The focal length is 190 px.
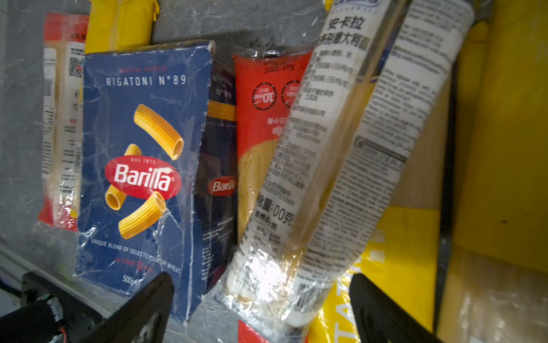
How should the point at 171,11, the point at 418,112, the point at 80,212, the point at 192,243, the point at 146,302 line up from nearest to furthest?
the point at 146,302 < the point at 418,112 < the point at 192,243 < the point at 80,212 < the point at 171,11

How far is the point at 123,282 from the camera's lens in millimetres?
173

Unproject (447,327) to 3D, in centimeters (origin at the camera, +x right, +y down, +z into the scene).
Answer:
(12.5, 9.8, 12.9)

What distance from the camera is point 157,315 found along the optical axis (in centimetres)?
7.6

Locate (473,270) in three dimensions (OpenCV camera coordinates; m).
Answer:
(0.129, 0.056, 0.117)

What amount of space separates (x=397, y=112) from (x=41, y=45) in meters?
0.528

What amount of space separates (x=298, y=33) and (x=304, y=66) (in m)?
0.047

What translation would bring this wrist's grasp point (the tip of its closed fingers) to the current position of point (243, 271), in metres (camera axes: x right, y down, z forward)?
(-0.013, 0.019, 0.048)

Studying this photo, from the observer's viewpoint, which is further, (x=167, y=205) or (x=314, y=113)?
(x=167, y=205)

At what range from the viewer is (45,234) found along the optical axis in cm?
33.4

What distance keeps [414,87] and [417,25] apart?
3.4 cm

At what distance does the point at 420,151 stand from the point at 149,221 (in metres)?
0.219

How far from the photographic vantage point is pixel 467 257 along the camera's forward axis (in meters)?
0.119

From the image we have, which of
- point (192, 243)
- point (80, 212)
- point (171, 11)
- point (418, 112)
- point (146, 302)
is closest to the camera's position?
point (146, 302)

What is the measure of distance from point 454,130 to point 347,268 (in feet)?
0.400

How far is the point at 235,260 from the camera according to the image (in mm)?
148

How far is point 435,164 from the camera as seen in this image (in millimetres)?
133

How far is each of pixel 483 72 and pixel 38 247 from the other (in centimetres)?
61.3

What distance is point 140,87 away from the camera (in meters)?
0.165

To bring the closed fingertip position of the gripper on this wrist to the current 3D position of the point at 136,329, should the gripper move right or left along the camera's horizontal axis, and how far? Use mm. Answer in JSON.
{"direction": "left", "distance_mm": 41}

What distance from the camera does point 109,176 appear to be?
18.2 cm

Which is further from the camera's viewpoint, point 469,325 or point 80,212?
point 80,212

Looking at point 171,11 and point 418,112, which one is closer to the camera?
point 418,112

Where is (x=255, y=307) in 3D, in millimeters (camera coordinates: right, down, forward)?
(-5, 93, 139)

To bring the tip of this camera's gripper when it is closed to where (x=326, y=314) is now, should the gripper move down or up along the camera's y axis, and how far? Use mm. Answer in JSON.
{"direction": "down", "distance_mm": 52}

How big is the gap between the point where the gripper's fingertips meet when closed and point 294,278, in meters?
0.049

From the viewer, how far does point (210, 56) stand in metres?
0.141
